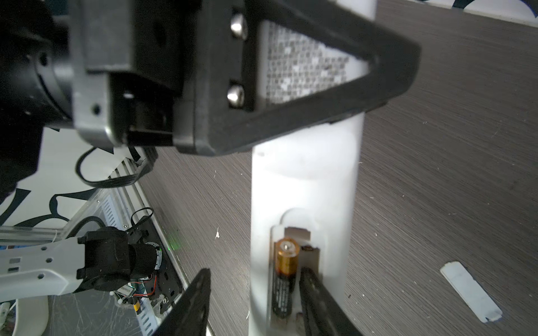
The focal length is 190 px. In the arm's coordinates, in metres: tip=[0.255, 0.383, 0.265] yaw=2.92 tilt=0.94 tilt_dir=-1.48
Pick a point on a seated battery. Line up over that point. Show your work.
Seated battery: at (286, 279)
Where the gripper would land: (255, 277)
Error right in the image: about 0.017 m
Error up in the image: about 0.000 m
Image right, in the arm's axes = (cos(yaw), sin(yaw)) = (cos(2.92), sin(2.92)) = (-0.976, 0.220)
Image up, in the arm's axes = (-sin(yaw), cos(yaw)) = (-0.220, -0.976)
Move = error right * image right + error up * image up = 0.017 * (-0.976, 0.220) + 0.000 * (-0.220, -0.976) = (-0.017, 0.004) m
Goal = tip + move = (0.255, 0.383) + (-0.017, 0.004) = (0.238, 0.387) m
Length of the move = sqrt((-0.017)^2 + 0.004^2) = 0.017 m
Lined up already (within 0.02 m)? 0.017 < 0.02, so yes
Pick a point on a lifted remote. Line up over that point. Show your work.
Lifted remote: at (305, 180)
Where the gripper would land: (255, 277)
Error right in the image: about 0.033 m
Error up in the image: about 0.037 m
Image right, in the arm's axes = (cos(yaw), sin(yaw)) = (cos(2.92), sin(2.92)) = (-0.976, 0.220)
Image up, in the arm's axes = (-sin(yaw), cos(yaw)) = (-0.220, -0.976)
Move = error right * image right + error up * image up = 0.033 * (-0.976, 0.220) + 0.037 * (-0.220, -0.976) = (-0.040, -0.029) m
Goal = tip + move = (0.255, 0.383) + (-0.040, -0.029) = (0.215, 0.354) m
Length of the move = sqrt((-0.040)^2 + (-0.029)^2) = 0.049 m
Lined up already (within 0.02 m)? 0.049 >= 0.02, so no
